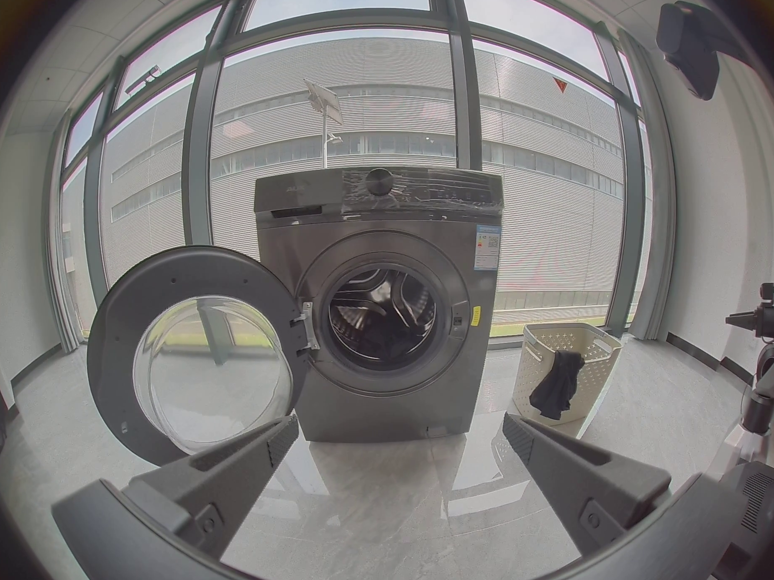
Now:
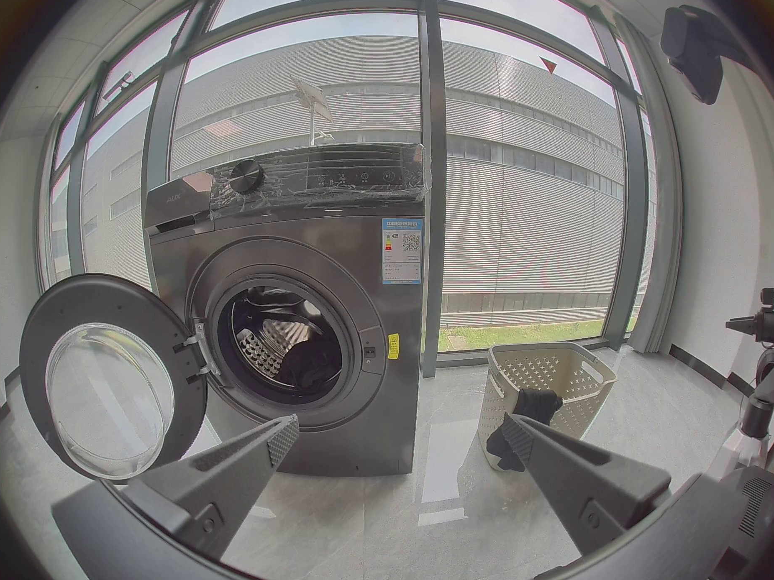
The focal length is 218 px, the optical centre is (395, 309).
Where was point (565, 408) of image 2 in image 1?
[586, 368]
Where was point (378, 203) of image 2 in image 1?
[475, 214]
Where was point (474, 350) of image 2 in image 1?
[492, 337]
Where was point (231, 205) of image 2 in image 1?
[364, 202]
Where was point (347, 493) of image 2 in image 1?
[418, 454]
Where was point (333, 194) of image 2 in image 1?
[447, 204]
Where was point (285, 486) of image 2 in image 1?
[359, 455]
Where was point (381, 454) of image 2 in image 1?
[450, 413]
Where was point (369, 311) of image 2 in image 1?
[461, 290]
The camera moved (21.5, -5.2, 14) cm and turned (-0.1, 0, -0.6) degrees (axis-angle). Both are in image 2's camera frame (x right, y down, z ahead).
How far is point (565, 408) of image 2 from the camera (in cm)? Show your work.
Match in image 1: (586, 368)
Lens distortion: too large to triangulate
Depth by eye ≈ 45.3 cm
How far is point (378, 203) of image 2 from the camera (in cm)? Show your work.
Match in image 1: (475, 214)
Lens distortion: too large to triangulate
Depth by eye ≈ 32.5 cm
